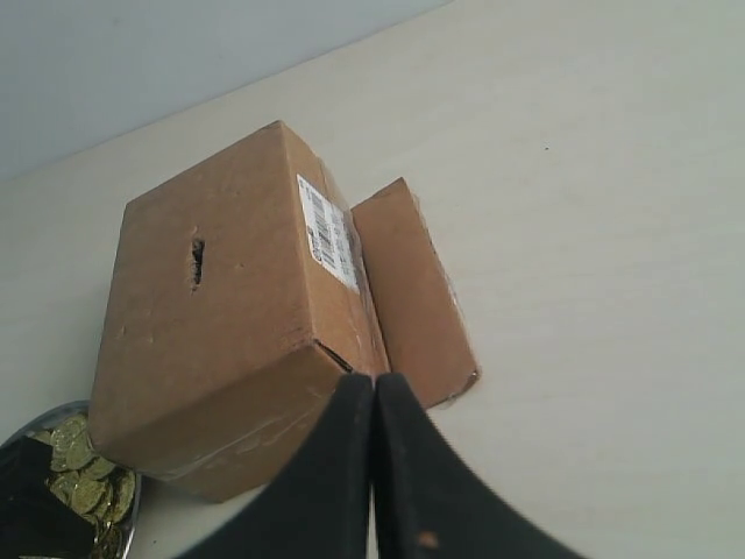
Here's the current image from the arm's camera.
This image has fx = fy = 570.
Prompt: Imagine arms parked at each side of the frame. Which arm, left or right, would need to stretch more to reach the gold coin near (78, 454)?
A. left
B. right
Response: B

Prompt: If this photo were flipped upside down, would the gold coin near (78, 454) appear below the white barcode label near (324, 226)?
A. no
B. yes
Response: A

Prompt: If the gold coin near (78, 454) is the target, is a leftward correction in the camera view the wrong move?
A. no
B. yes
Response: A

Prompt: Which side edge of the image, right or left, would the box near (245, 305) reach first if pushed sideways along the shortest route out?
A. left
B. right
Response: A

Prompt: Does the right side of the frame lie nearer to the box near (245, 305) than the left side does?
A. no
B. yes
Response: A

